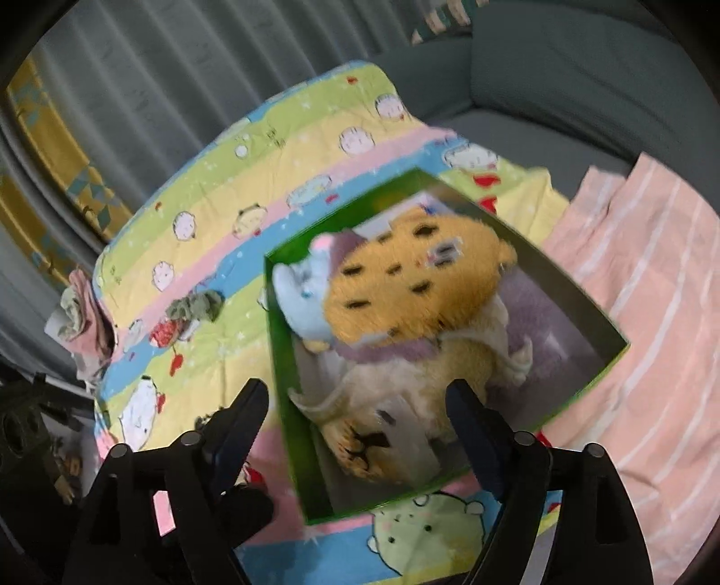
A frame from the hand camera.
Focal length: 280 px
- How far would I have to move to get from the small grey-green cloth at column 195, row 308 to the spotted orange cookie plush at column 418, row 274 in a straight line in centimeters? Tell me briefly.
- Best guess: 36.7 centimetres.
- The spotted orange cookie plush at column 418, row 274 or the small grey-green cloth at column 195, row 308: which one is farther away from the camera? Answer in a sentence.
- I'd go with the small grey-green cloth.
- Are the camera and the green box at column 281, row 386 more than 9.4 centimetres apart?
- Yes.
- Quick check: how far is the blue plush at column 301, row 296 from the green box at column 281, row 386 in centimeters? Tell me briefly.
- Roughly 8.2 centimetres in a straight line.
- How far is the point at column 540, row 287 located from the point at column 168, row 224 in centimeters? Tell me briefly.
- Around 73.5 centimetres, point to point.
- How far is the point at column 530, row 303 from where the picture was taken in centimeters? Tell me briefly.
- About 18.0 centimetres from the camera.
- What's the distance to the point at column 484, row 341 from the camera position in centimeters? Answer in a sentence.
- The point at column 484, row 341 sits about 13.4 centimetres away.
